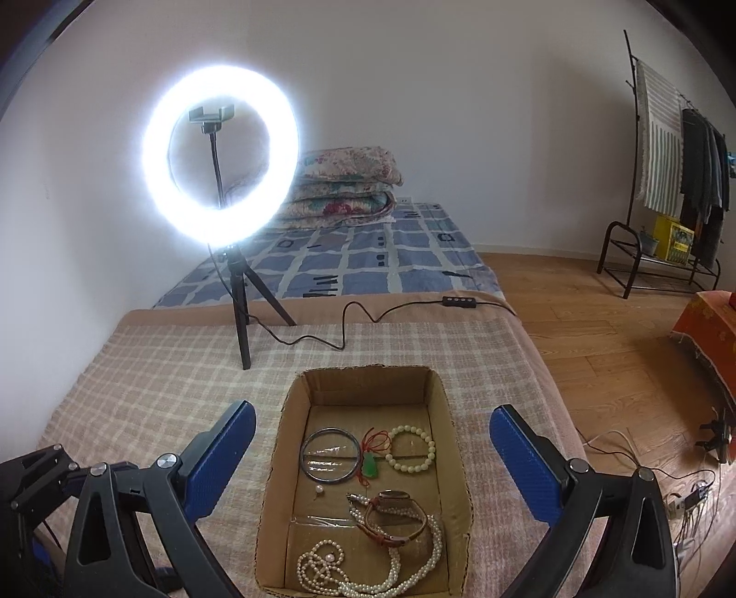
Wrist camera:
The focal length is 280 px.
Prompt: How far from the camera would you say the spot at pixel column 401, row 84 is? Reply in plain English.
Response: Close to 110.4 centimeters.

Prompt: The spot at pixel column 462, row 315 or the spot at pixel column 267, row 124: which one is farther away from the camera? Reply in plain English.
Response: That would be the spot at pixel column 462, row 315.

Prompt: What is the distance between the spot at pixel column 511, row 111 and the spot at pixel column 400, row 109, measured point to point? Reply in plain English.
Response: ~63.0 centimeters

